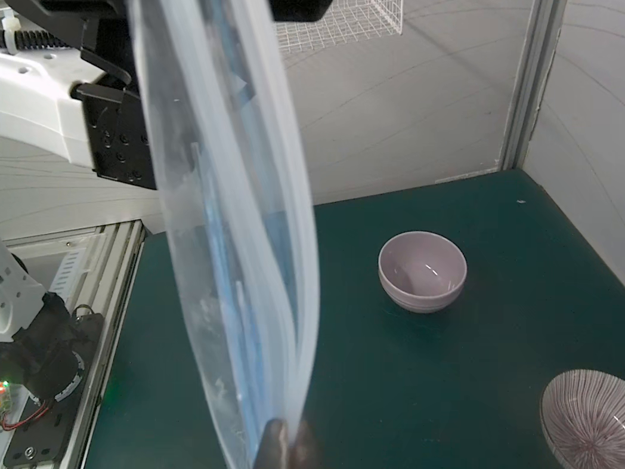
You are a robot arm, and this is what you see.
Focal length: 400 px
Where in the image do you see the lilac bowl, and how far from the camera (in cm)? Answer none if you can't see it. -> column 422, row 271, 60.3 centimetres
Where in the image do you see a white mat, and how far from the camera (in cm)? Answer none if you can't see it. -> none
